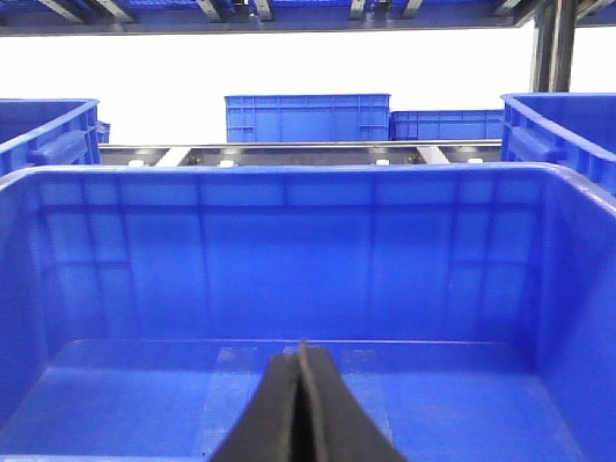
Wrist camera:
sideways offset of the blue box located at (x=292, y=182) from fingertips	Left: 0.2 centimeters.
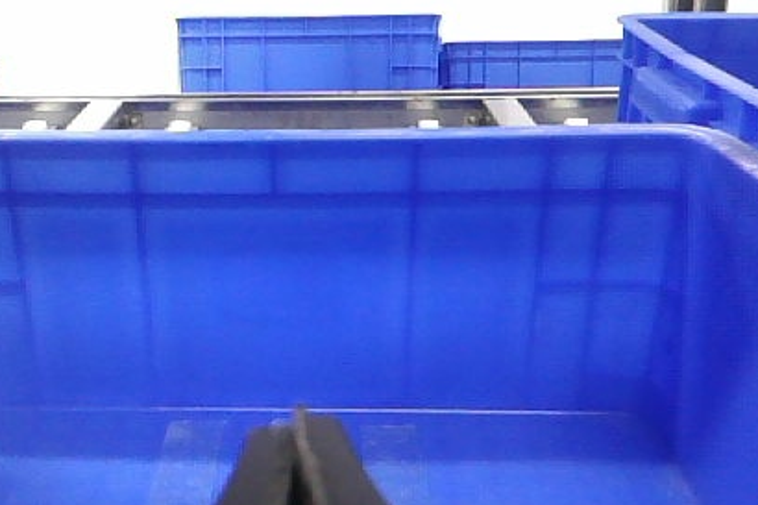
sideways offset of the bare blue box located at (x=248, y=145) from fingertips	Left: 2.0 centimeters.
